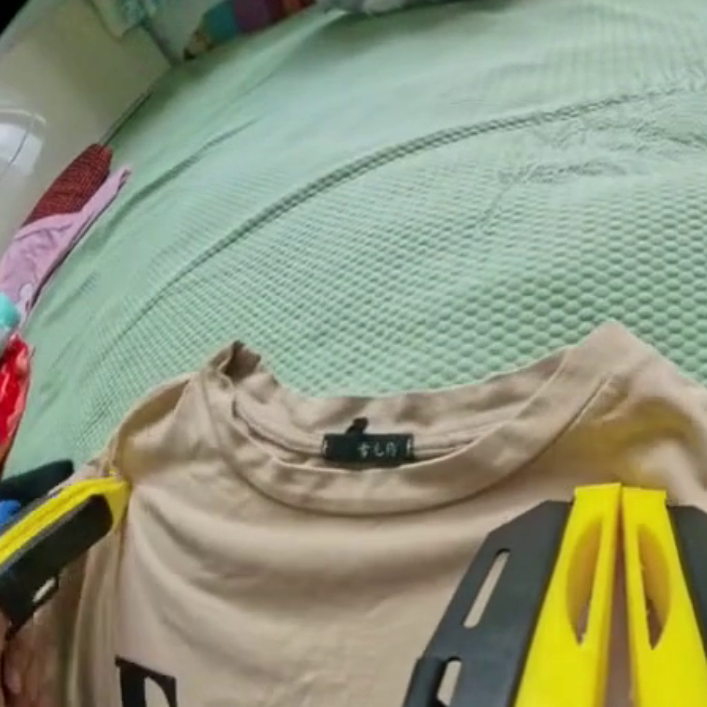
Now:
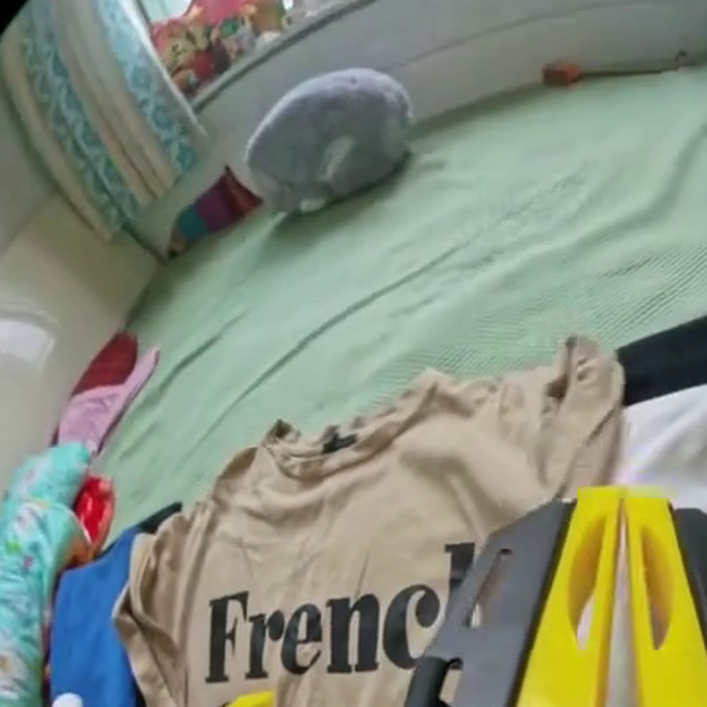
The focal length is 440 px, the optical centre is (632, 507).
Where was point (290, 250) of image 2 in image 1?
[330, 55]
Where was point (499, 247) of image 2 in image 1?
[701, 118]
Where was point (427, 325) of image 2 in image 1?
[571, 206]
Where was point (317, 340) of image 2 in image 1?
[338, 182]
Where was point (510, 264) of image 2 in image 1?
out of view
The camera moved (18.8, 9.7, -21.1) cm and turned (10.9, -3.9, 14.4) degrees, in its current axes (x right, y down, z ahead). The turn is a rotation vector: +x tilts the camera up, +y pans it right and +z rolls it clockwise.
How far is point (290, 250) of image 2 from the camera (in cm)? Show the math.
Match in image 1: (330, 55)
Lens distortion: too large to triangulate
Depth by eye ≈ 70.5 cm
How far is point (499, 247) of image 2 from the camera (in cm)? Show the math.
Match in image 1: (701, 118)
Lens distortion: too large to triangulate
Depth by eye ≈ 53.4 cm
